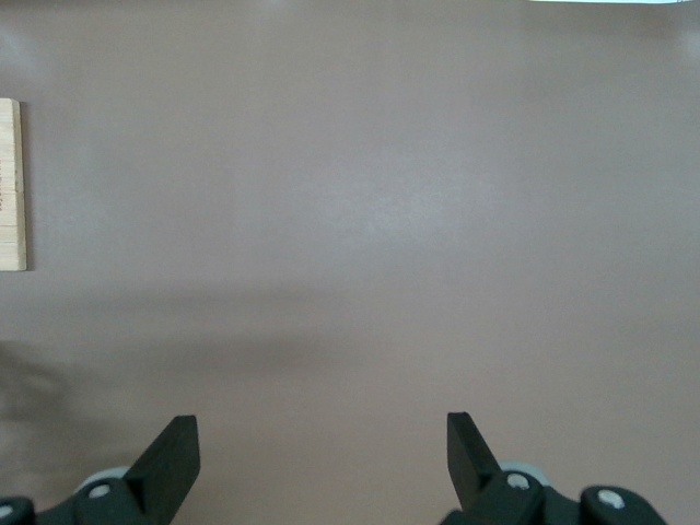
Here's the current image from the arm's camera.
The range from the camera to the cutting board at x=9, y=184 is 57.8 cm.
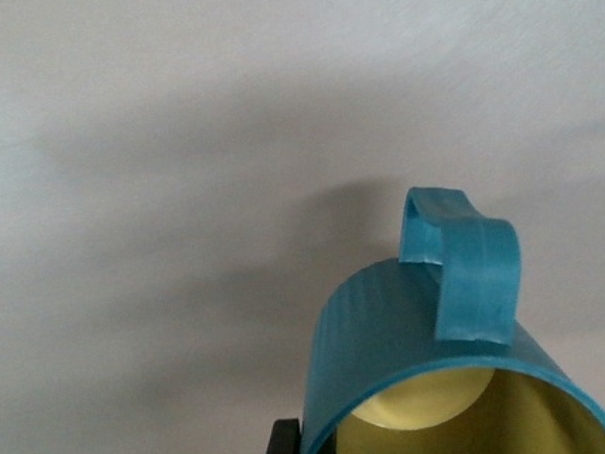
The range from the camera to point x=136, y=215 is 28.5 cm.
